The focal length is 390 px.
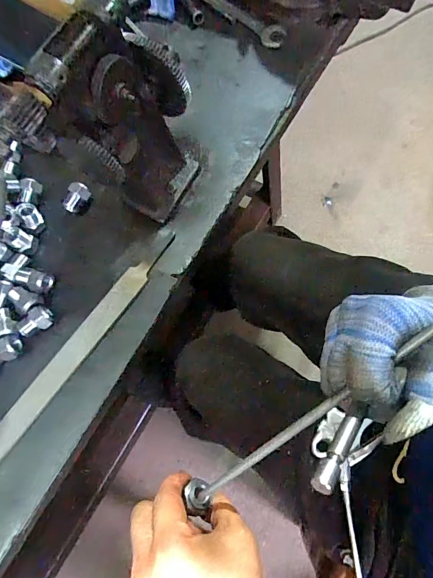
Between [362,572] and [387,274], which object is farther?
[387,274]

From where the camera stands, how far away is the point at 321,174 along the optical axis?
1103mm

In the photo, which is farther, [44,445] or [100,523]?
[100,523]

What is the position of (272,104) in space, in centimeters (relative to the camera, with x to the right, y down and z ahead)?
(7.5, -22.2, 46.9)

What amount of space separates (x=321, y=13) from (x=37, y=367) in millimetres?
547

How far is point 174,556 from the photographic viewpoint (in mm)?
227

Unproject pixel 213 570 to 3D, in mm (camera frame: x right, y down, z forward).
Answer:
(2, 165, 226)

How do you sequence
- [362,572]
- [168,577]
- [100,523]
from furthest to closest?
[100,523] → [362,572] → [168,577]

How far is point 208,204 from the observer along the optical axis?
43.6 centimetres

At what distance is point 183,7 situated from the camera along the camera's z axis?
0.52 meters

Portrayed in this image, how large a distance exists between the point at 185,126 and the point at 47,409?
331 mm

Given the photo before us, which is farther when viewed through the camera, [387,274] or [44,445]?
[387,274]

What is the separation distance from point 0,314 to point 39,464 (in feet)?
0.47

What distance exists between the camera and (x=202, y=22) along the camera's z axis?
523mm

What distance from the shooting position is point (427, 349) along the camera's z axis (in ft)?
0.63

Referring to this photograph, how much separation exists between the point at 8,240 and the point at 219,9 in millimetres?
401

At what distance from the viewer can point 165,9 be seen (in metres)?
0.52

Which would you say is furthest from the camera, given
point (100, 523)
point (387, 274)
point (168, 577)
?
point (100, 523)

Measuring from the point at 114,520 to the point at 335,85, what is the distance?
1.39m

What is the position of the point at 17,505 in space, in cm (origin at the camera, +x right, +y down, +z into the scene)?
(-16.4, 18.7, 35.8)

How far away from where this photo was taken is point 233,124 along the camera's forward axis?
468 millimetres

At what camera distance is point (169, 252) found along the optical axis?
0.42 meters

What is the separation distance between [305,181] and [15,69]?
2.585 feet
